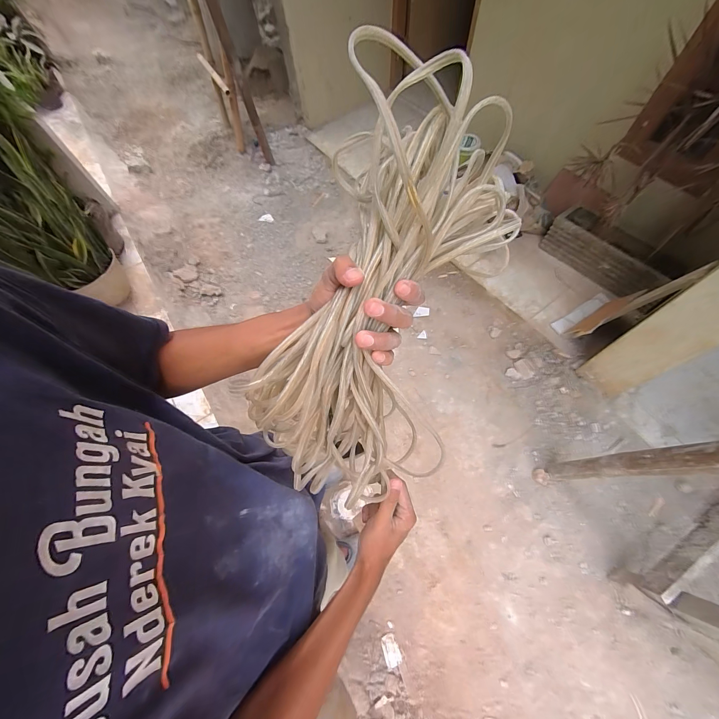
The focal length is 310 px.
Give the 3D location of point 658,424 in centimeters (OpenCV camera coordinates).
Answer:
(158.3, 34.4, 162.4)

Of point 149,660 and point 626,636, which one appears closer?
point 149,660

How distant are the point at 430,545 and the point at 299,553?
3.760ft

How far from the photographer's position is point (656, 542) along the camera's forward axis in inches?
54.30

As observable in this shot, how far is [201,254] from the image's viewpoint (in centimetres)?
237.2

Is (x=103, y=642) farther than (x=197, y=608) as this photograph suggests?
No

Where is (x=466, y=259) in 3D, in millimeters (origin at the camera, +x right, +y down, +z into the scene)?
(752, -699, 2158)

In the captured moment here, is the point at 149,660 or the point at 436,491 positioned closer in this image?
the point at 149,660

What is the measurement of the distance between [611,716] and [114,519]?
1.90m

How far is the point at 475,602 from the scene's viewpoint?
4.119 feet

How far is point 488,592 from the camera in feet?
4.16

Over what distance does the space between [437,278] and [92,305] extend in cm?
206.7

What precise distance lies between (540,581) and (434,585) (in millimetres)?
452

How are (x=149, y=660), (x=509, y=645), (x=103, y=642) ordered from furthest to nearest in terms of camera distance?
1. (x=509, y=645)
2. (x=149, y=660)
3. (x=103, y=642)

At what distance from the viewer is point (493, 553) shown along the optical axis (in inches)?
51.83

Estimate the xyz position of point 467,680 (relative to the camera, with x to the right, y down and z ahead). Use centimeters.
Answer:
(40.5, 120.8, 115.5)

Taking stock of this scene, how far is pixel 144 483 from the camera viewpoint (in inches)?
9.18

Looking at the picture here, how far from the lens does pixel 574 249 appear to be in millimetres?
2029

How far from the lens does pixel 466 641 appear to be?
1207 millimetres

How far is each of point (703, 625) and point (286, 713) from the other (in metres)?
1.44

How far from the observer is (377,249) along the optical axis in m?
0.29

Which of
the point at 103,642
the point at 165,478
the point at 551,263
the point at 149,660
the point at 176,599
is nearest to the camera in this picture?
the point at 103,642

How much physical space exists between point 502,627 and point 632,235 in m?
2.13
